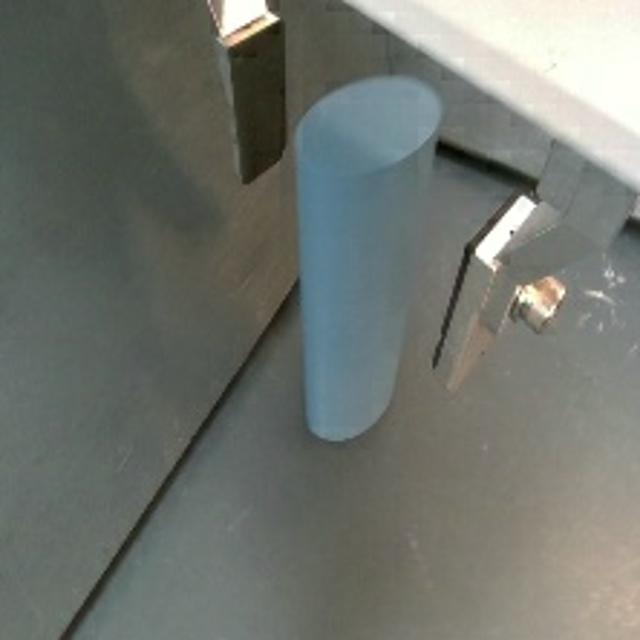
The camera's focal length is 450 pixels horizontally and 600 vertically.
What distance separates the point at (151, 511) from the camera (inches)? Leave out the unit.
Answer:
6.7
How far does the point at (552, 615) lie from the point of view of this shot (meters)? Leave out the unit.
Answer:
0.153
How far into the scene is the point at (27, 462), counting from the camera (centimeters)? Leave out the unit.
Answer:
14.1
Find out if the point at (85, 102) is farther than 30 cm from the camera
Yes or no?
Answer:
No
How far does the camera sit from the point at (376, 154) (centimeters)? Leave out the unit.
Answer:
11.4
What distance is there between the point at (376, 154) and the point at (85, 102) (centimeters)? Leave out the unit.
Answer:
11.4
